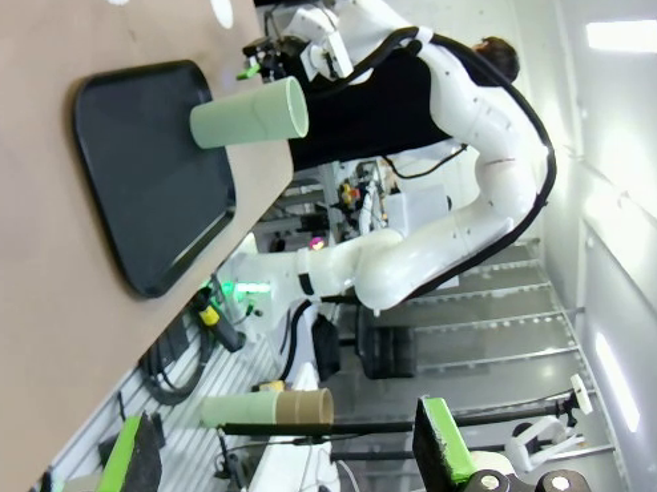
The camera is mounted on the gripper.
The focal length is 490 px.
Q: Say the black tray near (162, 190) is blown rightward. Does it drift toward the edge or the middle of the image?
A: the middle
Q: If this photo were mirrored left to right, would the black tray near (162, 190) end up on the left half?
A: no
